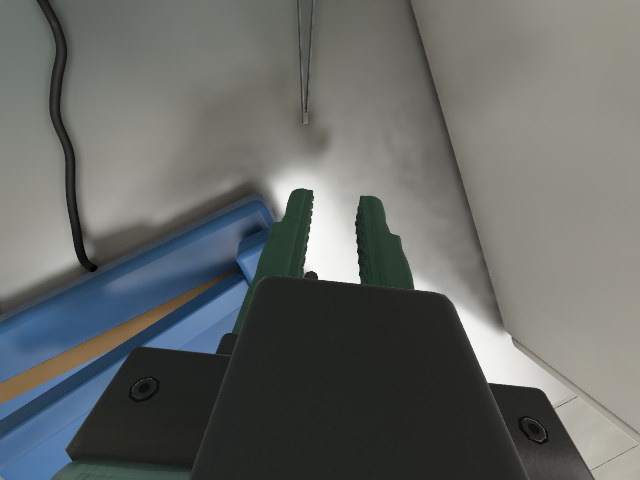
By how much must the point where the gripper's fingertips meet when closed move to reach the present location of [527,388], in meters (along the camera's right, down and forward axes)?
(0.033, 0.046, -0.104)

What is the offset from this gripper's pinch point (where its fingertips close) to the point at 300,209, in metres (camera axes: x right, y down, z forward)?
(-0.016, 0.004, -0.025)

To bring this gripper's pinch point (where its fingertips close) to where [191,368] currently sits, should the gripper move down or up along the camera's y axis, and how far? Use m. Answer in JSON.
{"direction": "down", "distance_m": 0.041}

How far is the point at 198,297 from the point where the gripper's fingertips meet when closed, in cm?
11.1

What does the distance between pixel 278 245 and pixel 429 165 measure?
8.75 inches

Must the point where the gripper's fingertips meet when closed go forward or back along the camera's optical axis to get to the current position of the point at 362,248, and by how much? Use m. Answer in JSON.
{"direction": "back", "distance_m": 0.038}

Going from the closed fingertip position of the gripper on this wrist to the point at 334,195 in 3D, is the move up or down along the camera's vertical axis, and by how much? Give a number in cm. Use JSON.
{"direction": "up", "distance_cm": 2.2}

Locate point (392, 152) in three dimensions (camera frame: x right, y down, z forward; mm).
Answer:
(63, -77, 284)

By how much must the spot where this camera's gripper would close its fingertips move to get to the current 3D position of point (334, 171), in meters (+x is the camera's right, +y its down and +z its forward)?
(0.005, -0.042, 0.112)

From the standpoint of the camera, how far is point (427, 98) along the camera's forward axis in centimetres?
27.6

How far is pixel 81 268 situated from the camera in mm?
265

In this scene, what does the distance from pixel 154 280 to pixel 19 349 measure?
103mm

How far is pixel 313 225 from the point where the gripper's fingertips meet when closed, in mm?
123

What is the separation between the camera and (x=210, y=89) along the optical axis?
24.6 centimetres

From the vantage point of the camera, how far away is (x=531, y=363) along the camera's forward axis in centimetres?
38.3

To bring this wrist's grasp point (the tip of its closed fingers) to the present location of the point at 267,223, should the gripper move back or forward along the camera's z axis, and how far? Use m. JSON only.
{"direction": "forward", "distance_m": 0.064}

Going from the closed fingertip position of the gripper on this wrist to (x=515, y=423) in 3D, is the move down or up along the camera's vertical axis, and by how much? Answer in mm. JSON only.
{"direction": "down", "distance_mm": 49}

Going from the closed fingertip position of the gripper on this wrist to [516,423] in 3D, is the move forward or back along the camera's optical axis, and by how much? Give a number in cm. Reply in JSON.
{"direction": "back", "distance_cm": 11.1}

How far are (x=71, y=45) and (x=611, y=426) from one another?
266.8cm

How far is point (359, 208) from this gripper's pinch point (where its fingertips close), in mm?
16
